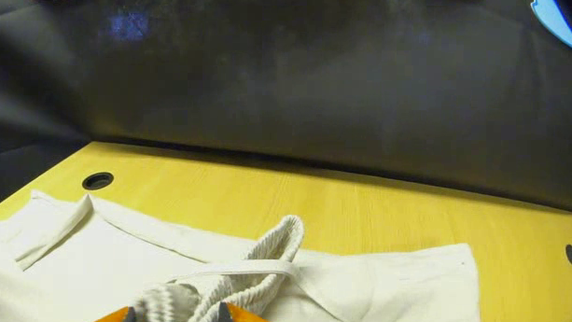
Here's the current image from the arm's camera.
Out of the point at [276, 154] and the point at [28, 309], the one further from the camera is the point at [276, 154].
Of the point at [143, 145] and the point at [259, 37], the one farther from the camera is the point at [143, 145].
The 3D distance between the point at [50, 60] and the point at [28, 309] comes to 17.9 inches.
